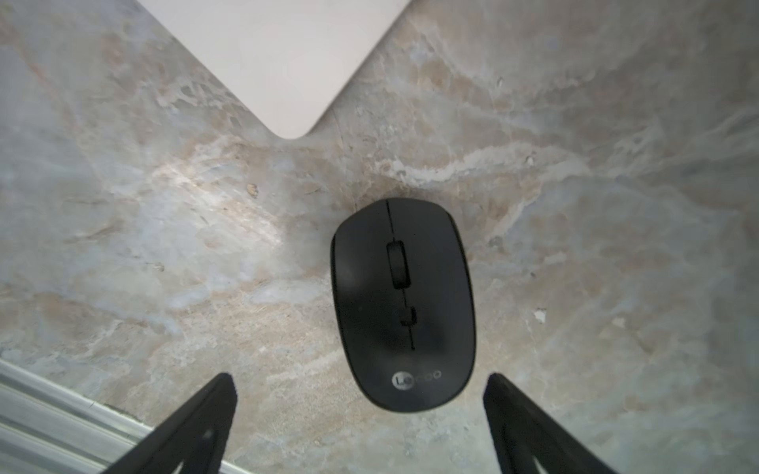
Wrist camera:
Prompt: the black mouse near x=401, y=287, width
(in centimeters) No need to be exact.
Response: Looks like 6 cm.

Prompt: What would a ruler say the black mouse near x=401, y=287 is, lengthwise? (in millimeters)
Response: Looks like 86 mm.

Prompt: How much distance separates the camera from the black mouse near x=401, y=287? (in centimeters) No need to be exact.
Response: The depth is 11 cm.

